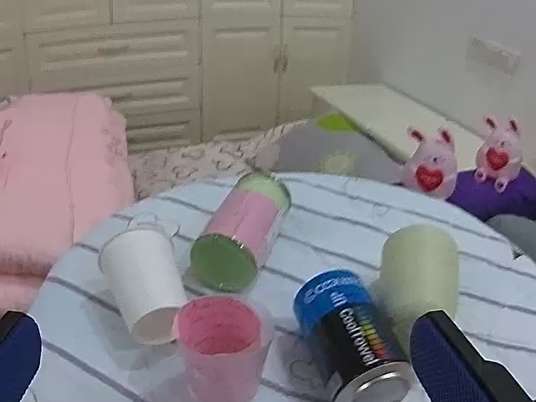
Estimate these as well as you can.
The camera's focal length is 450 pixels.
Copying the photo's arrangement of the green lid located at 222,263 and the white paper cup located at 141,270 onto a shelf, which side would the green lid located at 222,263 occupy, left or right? right
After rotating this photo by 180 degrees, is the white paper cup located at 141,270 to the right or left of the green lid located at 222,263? right
